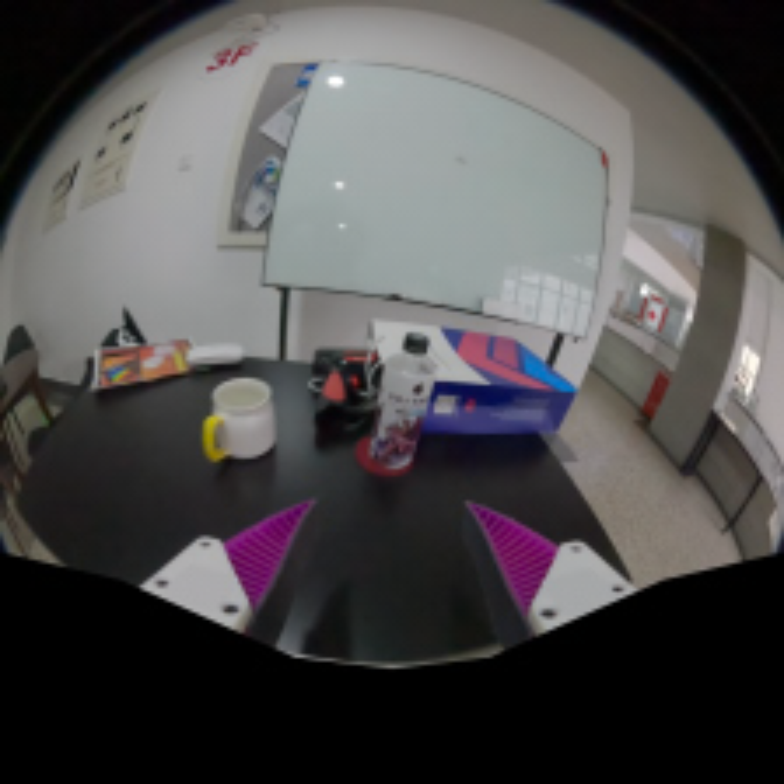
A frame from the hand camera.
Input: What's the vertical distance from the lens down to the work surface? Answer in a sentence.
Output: It's 304mm up.
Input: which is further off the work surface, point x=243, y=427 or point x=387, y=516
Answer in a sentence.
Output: It's point x=243, y=427.
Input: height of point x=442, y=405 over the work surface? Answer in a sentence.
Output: Its height is 55mm.
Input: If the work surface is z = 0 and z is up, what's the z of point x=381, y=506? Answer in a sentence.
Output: Its height is 0mm.
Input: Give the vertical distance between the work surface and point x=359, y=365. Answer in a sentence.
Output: Its height is 56mm.
